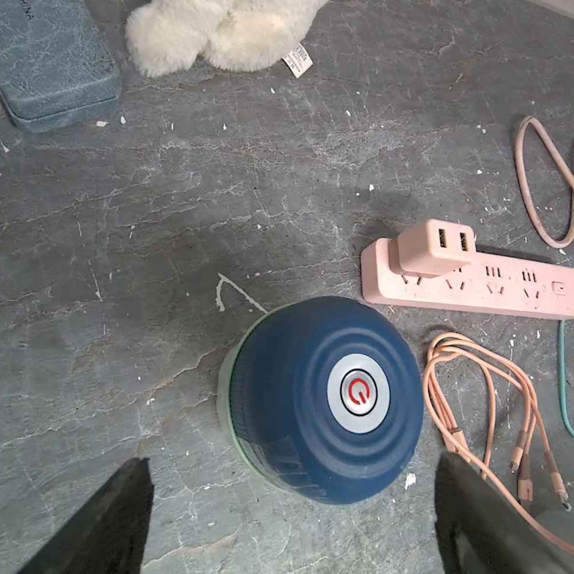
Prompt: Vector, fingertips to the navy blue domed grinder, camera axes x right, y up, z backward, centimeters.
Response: (1.1, -0.2, -6.0)

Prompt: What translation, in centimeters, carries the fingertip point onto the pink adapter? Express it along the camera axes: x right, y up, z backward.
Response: (9.0, 4.4, -18.1)

